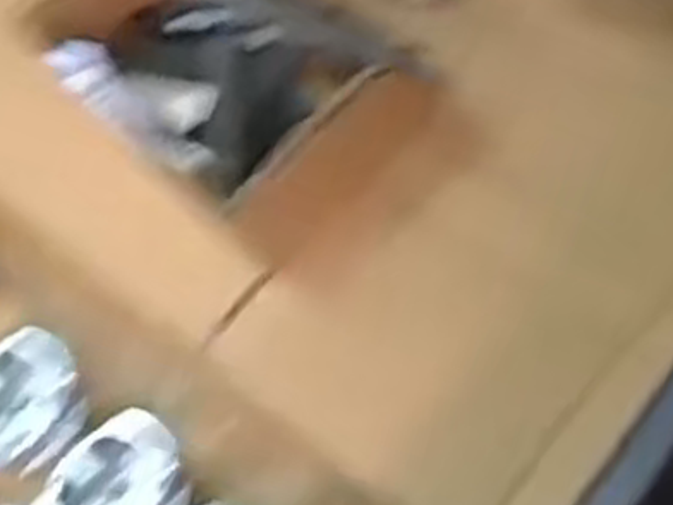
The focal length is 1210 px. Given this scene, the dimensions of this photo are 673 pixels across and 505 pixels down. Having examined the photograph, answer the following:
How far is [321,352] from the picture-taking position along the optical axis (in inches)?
28.86

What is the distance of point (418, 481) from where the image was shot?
2.322 feet

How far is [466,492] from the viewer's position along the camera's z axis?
707 millimetres

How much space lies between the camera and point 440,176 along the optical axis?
30.26 inches

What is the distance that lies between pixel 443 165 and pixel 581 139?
9.1cm

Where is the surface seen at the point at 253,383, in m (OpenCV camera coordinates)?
(-0.048, 0.077, 0.717)

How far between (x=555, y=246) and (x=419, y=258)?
0.087 metres

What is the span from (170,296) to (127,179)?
8.4 cm

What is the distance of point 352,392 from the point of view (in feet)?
2.386

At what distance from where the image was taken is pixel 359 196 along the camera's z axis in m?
0.763

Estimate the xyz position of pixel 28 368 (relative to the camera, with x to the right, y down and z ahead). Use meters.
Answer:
(-0.186, 0.070, 0.758)

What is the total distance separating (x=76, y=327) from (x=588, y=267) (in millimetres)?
329

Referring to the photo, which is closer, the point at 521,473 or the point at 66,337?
the point at 521,473

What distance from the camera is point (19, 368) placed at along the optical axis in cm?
76.2

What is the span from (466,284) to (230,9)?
0.732 feet

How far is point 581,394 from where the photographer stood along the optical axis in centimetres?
73.2

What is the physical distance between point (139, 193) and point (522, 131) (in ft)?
0.809

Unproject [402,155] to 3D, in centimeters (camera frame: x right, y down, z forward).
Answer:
(4.2, -6.2, 76.7)

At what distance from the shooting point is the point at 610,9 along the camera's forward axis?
774mm
